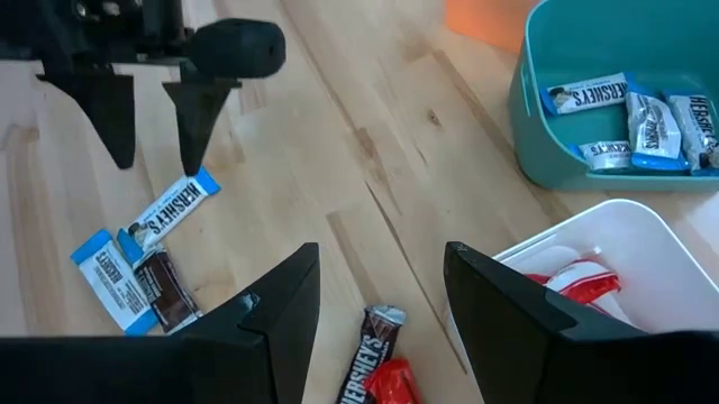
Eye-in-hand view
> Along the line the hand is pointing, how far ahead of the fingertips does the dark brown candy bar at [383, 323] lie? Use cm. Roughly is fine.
12 cm
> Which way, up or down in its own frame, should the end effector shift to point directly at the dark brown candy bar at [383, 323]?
down
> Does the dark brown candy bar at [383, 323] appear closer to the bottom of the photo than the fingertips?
yes
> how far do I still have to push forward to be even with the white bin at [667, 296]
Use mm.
94 mm
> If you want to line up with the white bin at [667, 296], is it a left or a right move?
right
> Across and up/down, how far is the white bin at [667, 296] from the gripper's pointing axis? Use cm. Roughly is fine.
right 18 cm, then down 8 cm
